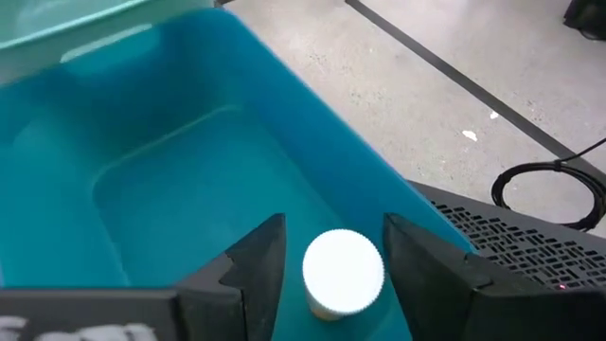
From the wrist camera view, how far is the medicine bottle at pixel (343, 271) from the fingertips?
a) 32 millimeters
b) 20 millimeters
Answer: b
